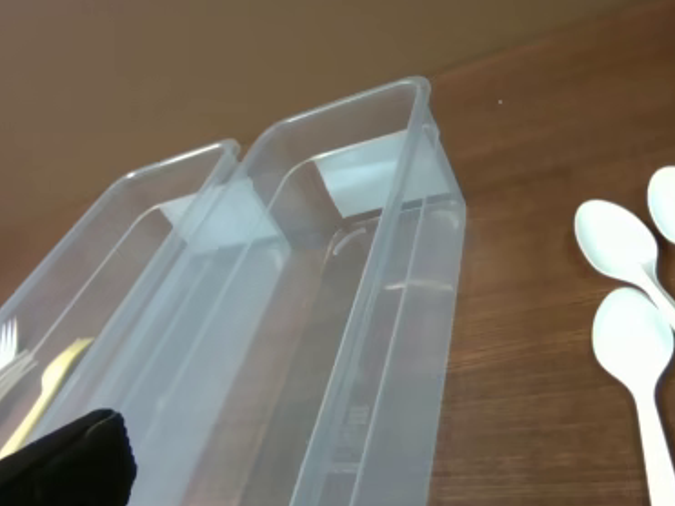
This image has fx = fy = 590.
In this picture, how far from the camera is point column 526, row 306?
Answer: 32.0 cm
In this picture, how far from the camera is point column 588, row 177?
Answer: 37.0 cm
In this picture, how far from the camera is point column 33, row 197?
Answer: 85.1 cm
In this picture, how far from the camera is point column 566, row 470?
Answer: 24.4 cm
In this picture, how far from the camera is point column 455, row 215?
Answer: 38.9 cm
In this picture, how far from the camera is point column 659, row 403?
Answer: 24.3 cm
